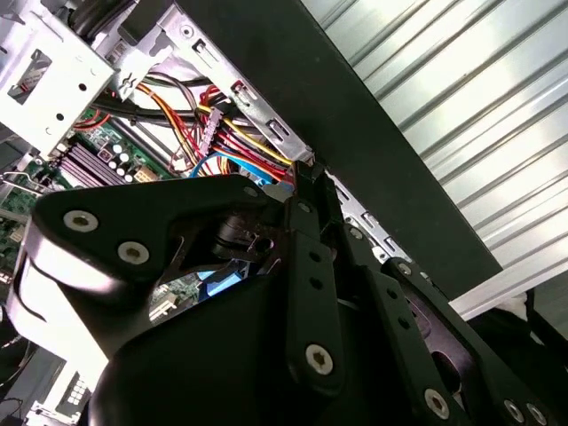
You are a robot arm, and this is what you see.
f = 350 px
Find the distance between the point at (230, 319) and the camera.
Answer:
7.3 centimetres.
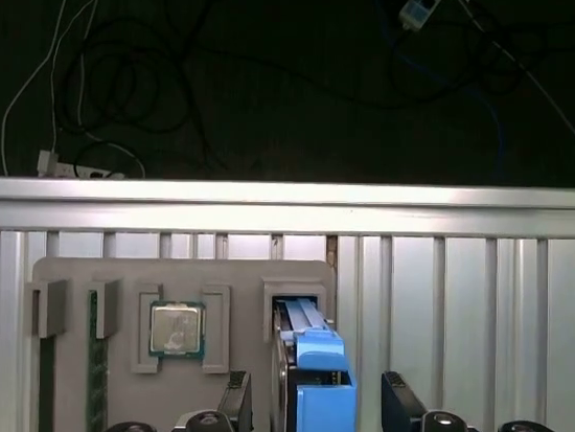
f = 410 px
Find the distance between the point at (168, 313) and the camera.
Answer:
27.4 centimetres.
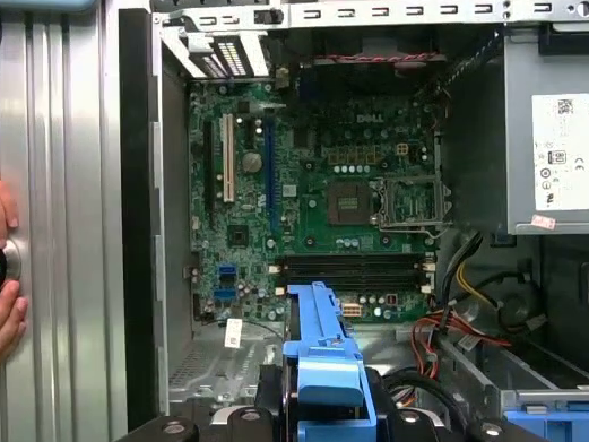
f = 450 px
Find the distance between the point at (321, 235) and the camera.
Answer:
44.5 centimetres.
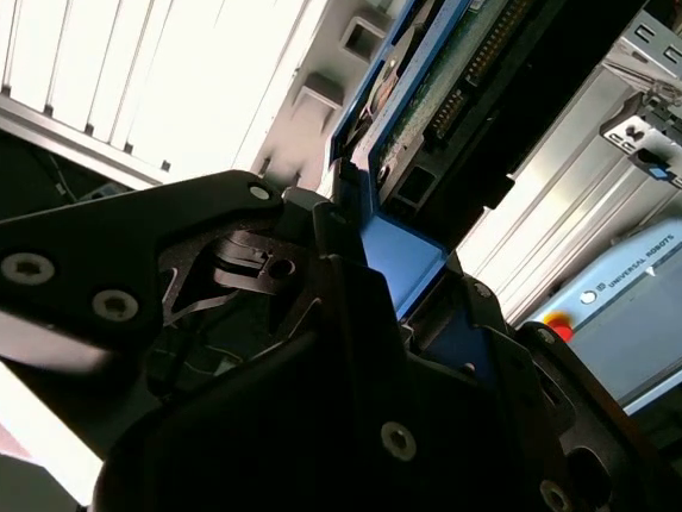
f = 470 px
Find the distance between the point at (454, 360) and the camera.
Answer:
11.0 centimetres.
